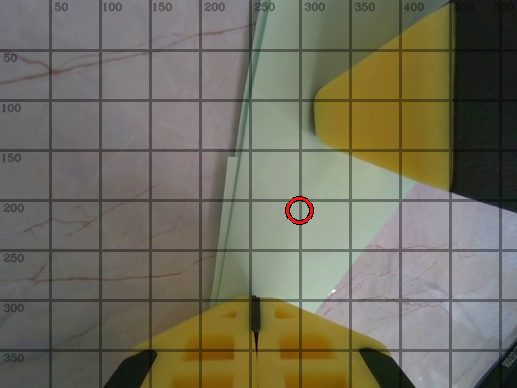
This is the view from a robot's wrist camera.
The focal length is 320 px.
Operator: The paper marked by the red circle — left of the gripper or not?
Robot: no
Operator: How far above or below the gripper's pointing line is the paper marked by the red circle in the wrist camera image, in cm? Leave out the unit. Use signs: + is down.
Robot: -2.5
